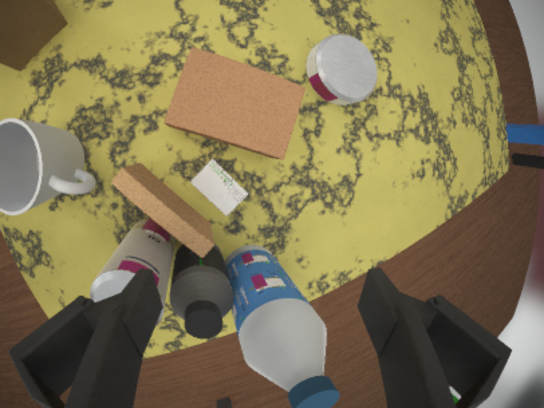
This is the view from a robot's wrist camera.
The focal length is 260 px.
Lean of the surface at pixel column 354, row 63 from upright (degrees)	90
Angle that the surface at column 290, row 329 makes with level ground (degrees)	62
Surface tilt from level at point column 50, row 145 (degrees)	88
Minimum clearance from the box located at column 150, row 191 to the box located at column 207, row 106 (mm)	48
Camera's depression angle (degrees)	69
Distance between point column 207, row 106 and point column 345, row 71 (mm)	156
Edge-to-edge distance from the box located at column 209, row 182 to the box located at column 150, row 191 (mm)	19
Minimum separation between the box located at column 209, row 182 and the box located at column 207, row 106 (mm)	19
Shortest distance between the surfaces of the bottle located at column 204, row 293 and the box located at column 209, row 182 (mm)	36
